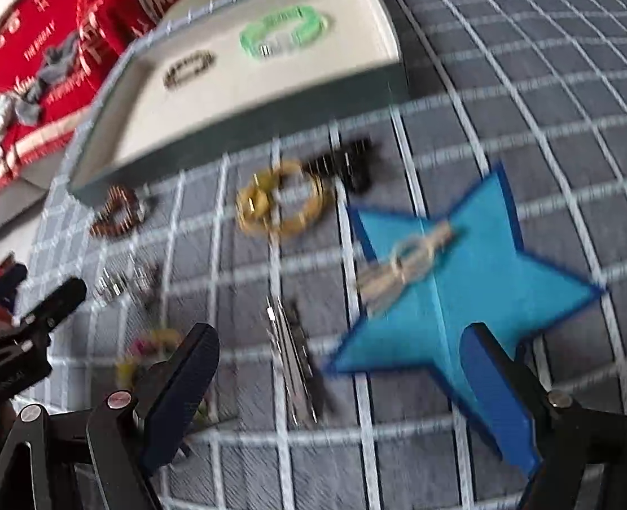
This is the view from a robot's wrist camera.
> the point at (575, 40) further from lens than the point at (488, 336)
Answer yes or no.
Yes
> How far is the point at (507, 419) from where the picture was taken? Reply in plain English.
Somewhere near 7.0 centimetres.
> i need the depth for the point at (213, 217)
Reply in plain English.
Somewhere near 21.2 centimetres.
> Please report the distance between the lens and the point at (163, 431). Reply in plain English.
7.3 centimetres from the camera.
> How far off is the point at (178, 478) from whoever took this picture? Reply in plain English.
It's 15.2 centimetres away.
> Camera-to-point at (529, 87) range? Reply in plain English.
The point at (529, 87) sits about 16.9 centimetres away.
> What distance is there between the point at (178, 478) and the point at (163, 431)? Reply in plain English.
It's about 11.9 centimetres.
